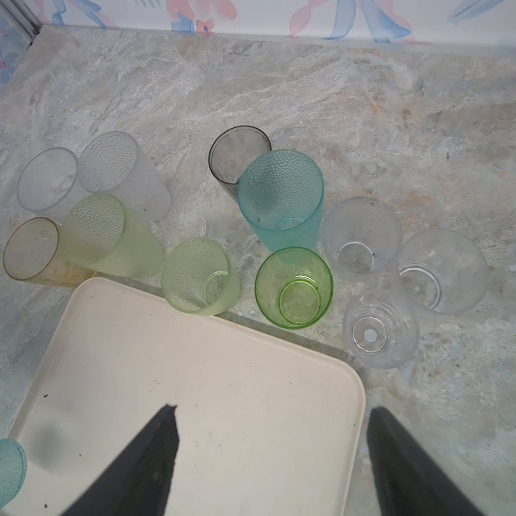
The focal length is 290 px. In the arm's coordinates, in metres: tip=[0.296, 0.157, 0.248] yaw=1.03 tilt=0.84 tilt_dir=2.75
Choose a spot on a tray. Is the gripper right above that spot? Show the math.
Tray: pixel (195, 357)
Where the gripper would land: (307, 388)
Gap right in the picture ≈ -0.131 m
Gap up in the picture ≈ 0.032 m
Picture right, in the arm's axes = (cos(yaw), sin(yaw)) = (cos(1.03), sin(1.03)) = (0.515, 0.857)
Picture up, in the arm's axes = (-sin(yaw), cos(yaw)) = (-0.857, 0.515)
Move = gap right × picture right + gap up × picture up = -0.131 × (0.515, 0.857) + 0.032 × (-0.857, 0.515) = (-0.095, -0.096) m
Goal = tip + move = (0.296, 0.157) + (-0.095, -0.096) = (0.201, 0.061) m
Distance to move = √((-0.095)² + (-0.096)²) = 0.135 m
Lined up (within 0.02 m)? 0.135 ≥ 0.02, so no
